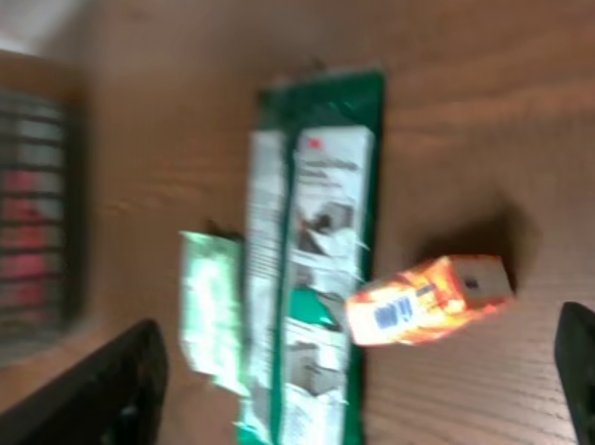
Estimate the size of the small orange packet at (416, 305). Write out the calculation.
Actual size ~ 8.5 cm
Endpoints: (351, 331), (505, 272)
Size in the image = sqrt((505 - 351)**2 + (331 - 272)**2) = 165 px
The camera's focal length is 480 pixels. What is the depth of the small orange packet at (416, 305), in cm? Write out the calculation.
Depth = focal length * actual size / size in the image = 480 * 8.5 / 165 = 24.7 cm
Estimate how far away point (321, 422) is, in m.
0.312
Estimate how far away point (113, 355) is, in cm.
7.7
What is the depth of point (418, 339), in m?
0.236
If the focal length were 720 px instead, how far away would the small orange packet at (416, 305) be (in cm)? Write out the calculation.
Depth = focal length * actual size / size in the image = 720 * 8.5 / 165 = 37.1 cm
